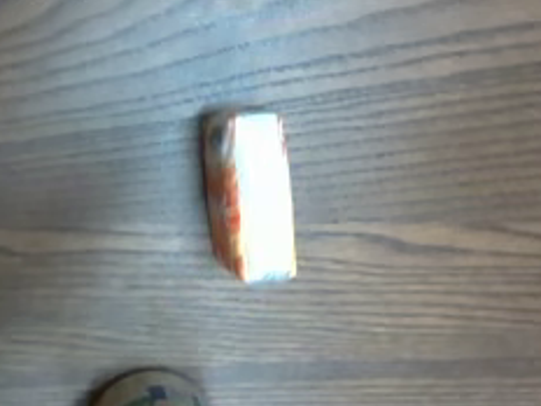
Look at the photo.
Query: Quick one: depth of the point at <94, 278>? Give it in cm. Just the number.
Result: 37.1
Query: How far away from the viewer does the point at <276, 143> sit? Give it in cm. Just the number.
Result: 33.1
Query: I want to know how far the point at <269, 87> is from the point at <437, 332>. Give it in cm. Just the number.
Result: 15.8
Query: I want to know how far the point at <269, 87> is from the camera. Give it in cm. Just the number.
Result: 38.1
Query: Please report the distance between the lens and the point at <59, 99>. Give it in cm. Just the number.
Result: 35.5
